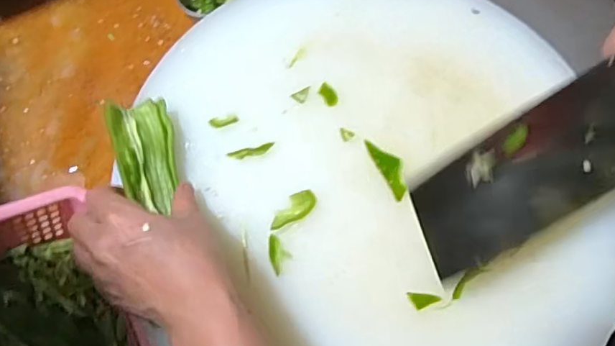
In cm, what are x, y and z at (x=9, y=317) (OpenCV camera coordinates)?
(-22.7, 11.0, 39.0)

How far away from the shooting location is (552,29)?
4.564 feet

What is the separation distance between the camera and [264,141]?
1.396 ft

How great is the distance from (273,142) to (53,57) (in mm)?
274

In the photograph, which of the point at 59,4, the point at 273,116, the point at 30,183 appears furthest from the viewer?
the point at 59,4

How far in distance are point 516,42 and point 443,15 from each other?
0.065 m

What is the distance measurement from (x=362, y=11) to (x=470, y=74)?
0.352 feet

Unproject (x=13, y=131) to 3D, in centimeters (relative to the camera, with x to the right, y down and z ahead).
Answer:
(-29.1, -4.0, 50.3)

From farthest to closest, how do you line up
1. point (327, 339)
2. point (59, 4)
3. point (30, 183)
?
point (59, 4) → point (30, 183) → point (327, 339)

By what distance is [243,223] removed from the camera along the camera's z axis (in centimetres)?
40.4

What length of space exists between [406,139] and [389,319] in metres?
0.141

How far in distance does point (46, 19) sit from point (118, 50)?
8.7 centimetres

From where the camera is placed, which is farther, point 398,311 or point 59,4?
point 59,4

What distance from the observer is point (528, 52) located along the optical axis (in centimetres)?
45.0

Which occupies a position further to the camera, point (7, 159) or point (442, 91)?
point (7, 159)

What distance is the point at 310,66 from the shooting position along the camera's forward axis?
445 mm

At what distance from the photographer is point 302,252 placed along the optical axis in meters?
0.403

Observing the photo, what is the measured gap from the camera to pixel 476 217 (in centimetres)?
44.1

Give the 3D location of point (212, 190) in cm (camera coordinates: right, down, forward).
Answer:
(-7.5, 1.4, 41.1)

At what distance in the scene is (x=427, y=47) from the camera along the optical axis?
1.502ft

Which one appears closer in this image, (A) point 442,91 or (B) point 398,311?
(B) point 398,311

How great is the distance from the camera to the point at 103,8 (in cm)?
54.8

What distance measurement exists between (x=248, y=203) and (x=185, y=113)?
0.301 ft
